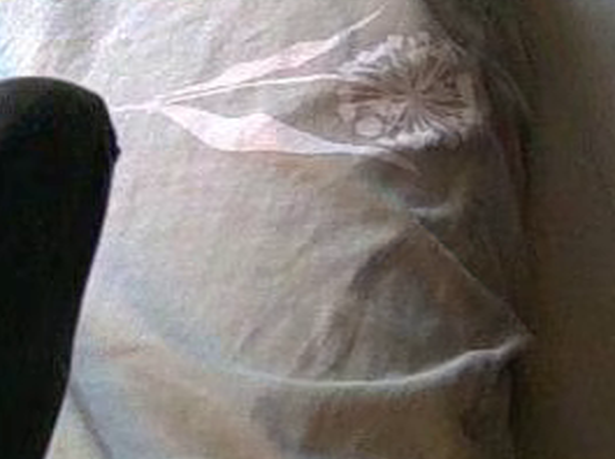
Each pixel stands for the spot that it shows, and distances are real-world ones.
Prompt: Straight-line distance, pixel [356, 45] to pixel [360, 114]? Roughly is fine.
Response: 3 cm

Prompt: Which is closest to the camera between pixel [398, 267] and pixel [263, 22]?
Response: pixel [398, 267]

Prompt: Quick one: pixel [205, 151] nearer the lens than pixel [367, 328]? Yes or no?
Response: no

Prompt: How far away from the viewer does pixel [356, 45] sit? Roughly is fine.
Response: 37 cm

Prompt: Tell me the distance between pixel [367, 328] and pixel [205, 151]. Roughly is fine.
Response: 10 cm

Prompt: Can you tell how far pixel [360, 114] is from the camera? Roughly is fine.
Response: 35 cm

Prompt: What's the z-distance of pixel [576, 362] from the camera? Roughly is fine.
Response: 39 cm

